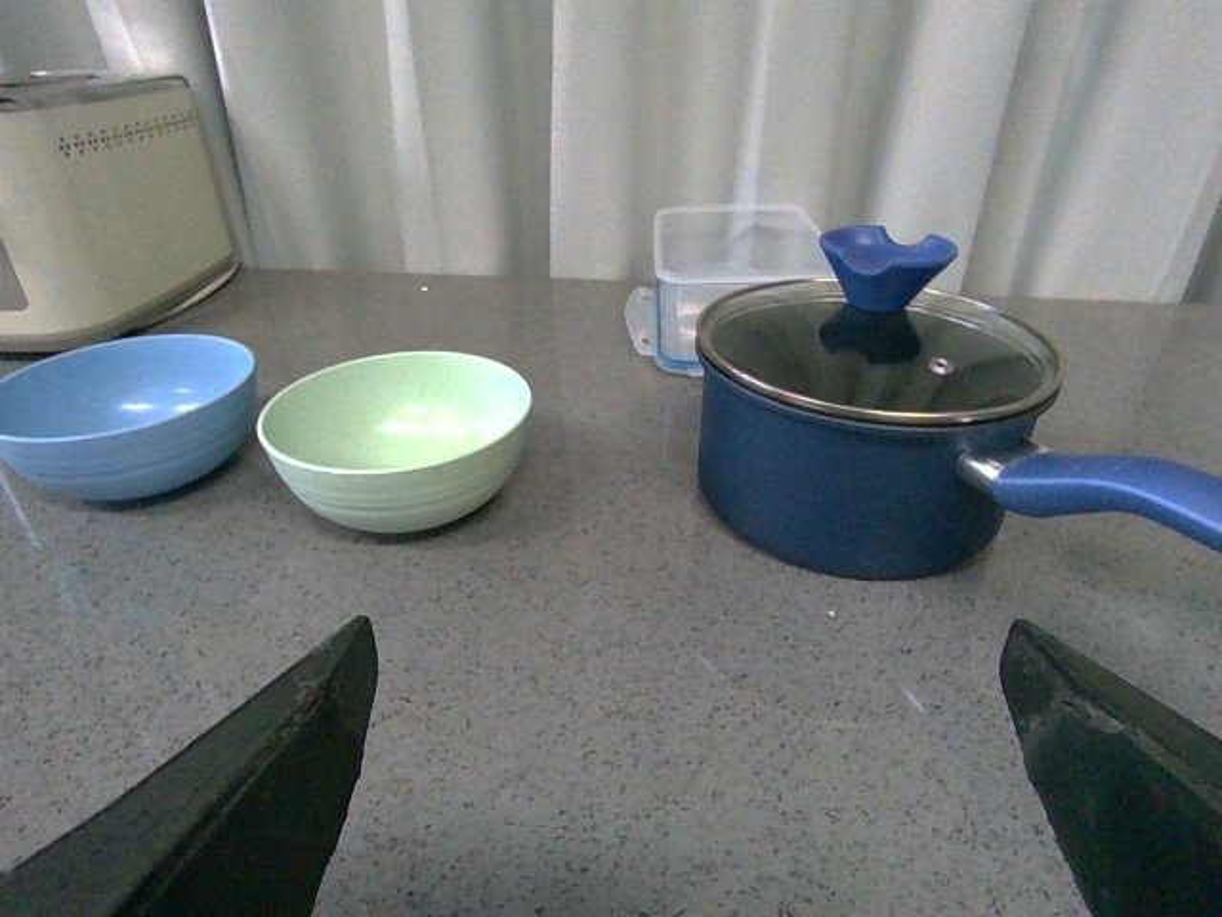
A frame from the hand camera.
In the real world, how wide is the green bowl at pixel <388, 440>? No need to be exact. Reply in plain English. The green bowl at pixel <388, 440> has a width of 5 inches.
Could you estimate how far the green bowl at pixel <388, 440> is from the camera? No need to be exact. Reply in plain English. From the viewpoint of this photo, the green bowl at pixel <388, 440> is 17 inches away.
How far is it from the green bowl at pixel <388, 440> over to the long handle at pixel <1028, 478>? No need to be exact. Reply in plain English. Going straight from the green bowl at pixel <388, 440> to the long handle at pixel <1028, 478> covers 13 inches.
